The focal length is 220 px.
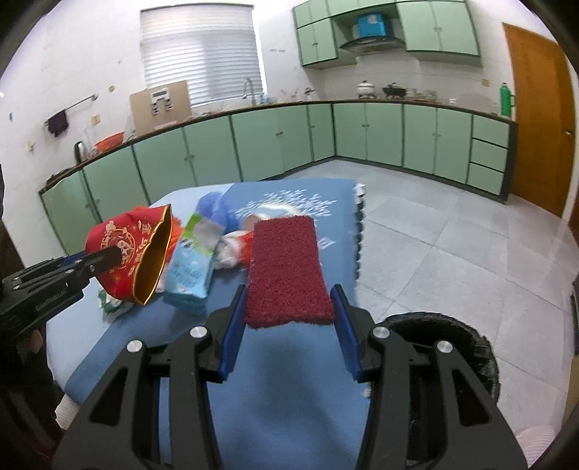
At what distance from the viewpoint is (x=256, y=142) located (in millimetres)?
1925

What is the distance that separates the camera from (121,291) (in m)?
0.14

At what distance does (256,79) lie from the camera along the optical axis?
2.14m

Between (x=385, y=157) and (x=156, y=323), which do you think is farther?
(x=385, y=157)

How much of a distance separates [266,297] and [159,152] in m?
1.79

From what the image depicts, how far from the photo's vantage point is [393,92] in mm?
1822

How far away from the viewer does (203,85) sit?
1.82 m

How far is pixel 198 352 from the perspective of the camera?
67 mm

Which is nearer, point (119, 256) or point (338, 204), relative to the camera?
point (119, 256)

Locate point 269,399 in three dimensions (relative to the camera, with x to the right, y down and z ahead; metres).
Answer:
(-0.017, 0.132, 0.144)

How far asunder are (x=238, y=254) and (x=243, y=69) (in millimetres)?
2651

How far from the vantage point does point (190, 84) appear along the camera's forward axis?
173.2 centimetres

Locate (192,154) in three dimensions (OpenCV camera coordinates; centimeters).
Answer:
(-80.5, -67.3, 160.3)

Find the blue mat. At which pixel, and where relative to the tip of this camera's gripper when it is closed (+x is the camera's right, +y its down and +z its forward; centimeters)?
[290,398], offset (-0.1, 9.4, 1.4)

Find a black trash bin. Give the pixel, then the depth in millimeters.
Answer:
[453, 332], 352 millimeters

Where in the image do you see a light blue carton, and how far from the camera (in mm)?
[191, 263], 231 mm

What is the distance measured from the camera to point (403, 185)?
1766 millimetres

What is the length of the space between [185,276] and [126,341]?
0.12 meters

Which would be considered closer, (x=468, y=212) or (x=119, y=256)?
(x=119, y=256)

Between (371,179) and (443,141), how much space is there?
0.84 metres
